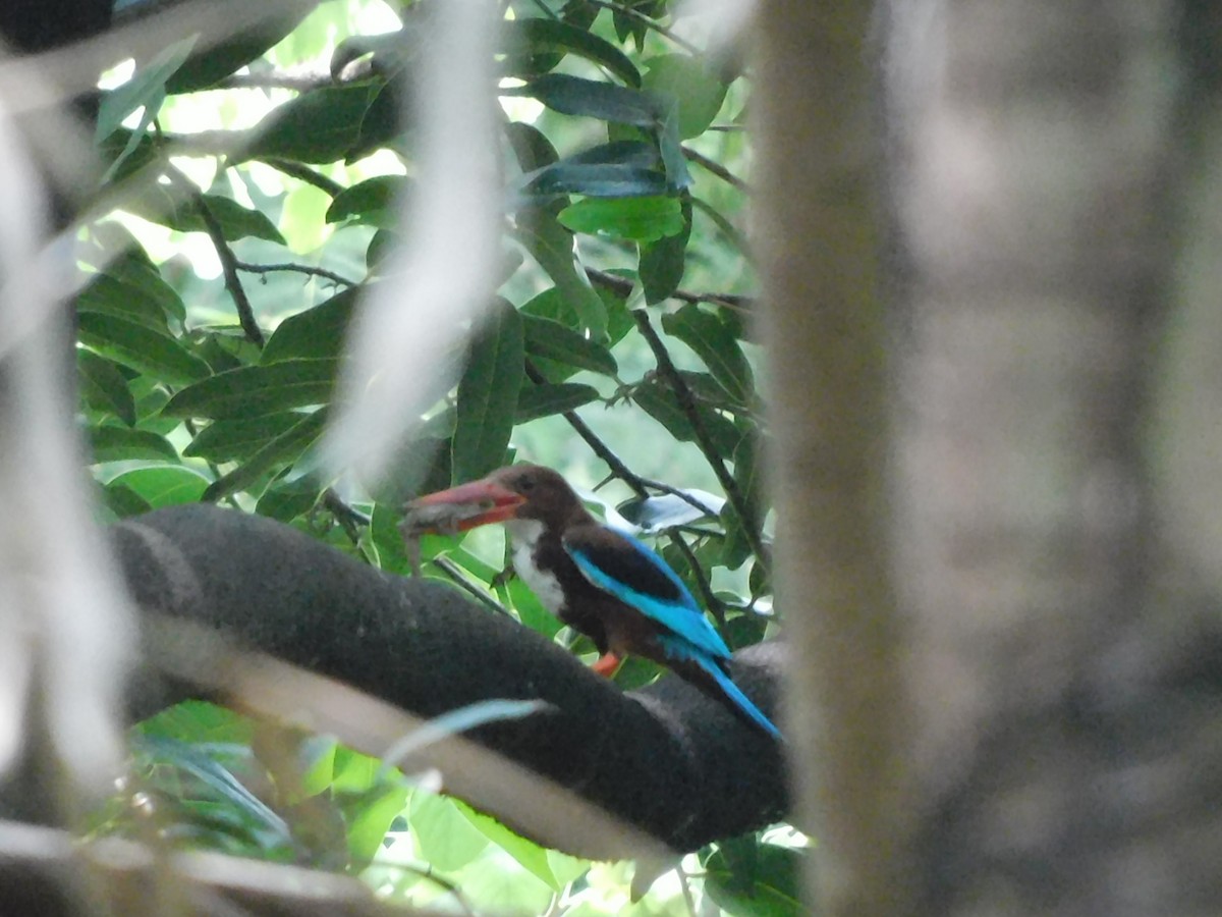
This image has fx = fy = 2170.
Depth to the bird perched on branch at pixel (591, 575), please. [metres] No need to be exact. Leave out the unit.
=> 1.51
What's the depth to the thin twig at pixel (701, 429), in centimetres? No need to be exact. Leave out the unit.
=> 129
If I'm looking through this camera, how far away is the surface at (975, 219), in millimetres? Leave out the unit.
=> 627
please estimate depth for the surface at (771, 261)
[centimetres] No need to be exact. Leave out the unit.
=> 62
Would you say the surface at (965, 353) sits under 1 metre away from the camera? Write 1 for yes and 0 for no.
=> 1
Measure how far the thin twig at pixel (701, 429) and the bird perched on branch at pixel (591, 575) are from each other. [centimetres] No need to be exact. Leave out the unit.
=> 25
